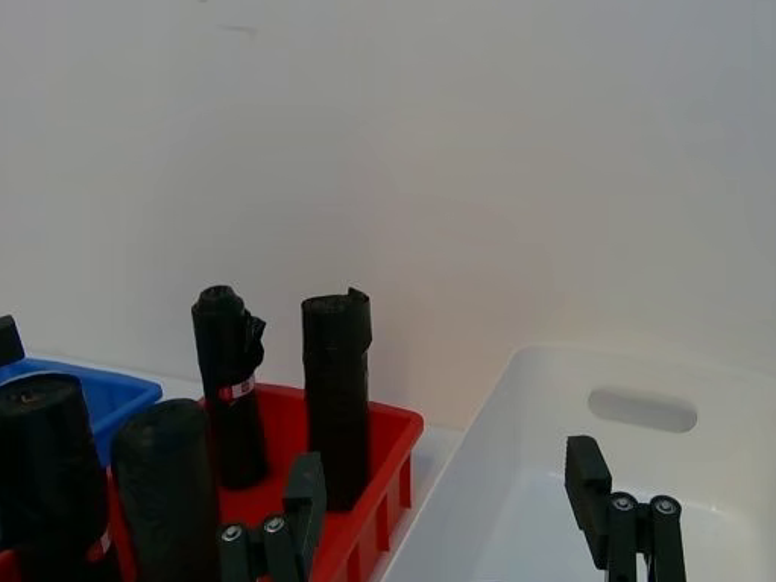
the black roll at column 337, row 336 how wide
around 43 mm

